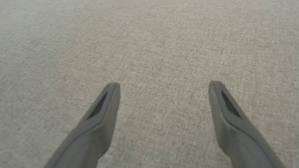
From where this photo was taken, how far away is the spot at pixel x=79, y=17 (centimeters)? Roughly is fine.
That's 25 cm.

From where this photo was taken, how far away is the spot at pixel x=225, y=163 (centimeters)? Roughly is fine.
That's 10 cm.

From where this photo was taken, how far away is the spot at pixel x=222, y=131 (centimeters)? Roughly is fine.
That's 9 cm.

From where this photo was taken, how far away is the spot at pixel x=159, y=162 (centimeters)? Roughly is fine.
That's 11 cm.

From where this photo was taken, how far away is the spot at pixel x=258, y=71 (centimeters)? Roughly is fine.
That's 14 cm.

From where this photo was taken, how far away is the spot at pixel x=124, y=166 (centimeters)? Roughly is fine.
That's 11 cm.

The spot at pixel x=180, y=26 is how far from the camera (centimeters)? Roughly is fine.
20 cm.

